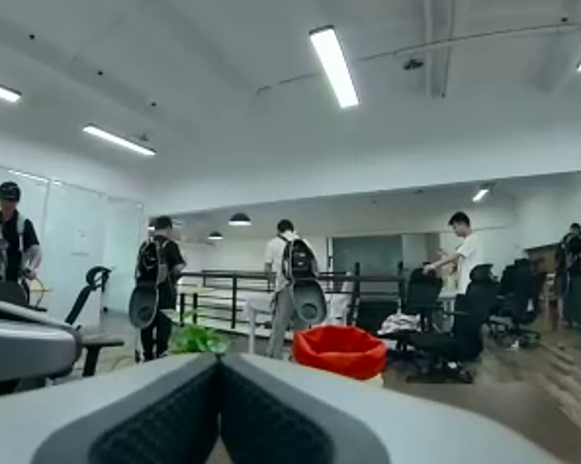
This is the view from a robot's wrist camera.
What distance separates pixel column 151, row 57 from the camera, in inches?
120 inches

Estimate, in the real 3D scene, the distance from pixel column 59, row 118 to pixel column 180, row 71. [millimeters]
2286 millimeters

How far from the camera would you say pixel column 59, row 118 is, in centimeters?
359 centimeters

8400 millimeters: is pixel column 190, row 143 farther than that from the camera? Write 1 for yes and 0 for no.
0

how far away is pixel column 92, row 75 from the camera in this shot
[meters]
3.05 meters

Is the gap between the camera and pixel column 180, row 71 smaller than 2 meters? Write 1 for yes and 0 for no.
0

